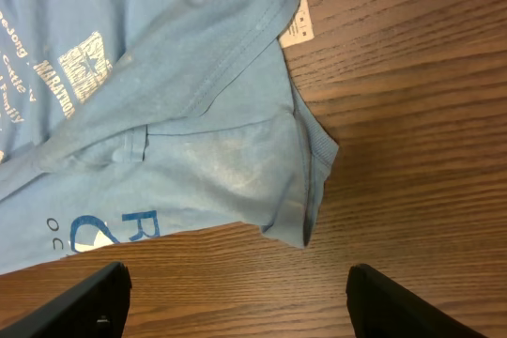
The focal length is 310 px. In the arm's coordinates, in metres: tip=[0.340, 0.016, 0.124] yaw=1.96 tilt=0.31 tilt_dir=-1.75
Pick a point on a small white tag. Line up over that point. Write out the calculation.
Small white tag: pixel (298, 34)
Where the gripper would land: (285, 173)
Error right in the image: about 0.003 m
Error up in the image: about 0.091 m
Image right, in the arm's axes = (cos(yaw), sin(yaw)) = (cos(1.96), sin(1.96)) = (-0.379, 0.925)
Image up, in the arm's axes = (-sin(yaw), cos(yaw)) = (-0.925, -0.379)
Move = error right * image right + error up * image up = 0.003 * (-0.379, 0.925) + 0.091 * (-0.925, -0.379) = (-0.085, -0.032) m
Target = tip + move = (0.340, 0.016) + (-0.085, -0.032) = (0.255, -0.016) m
Length of the move = sqrt((-0.085)^2 + (-0.032)^2) = 0.091 m
Lined up before the move (within 0.02 m)? 0.091 >= 0.02, so no
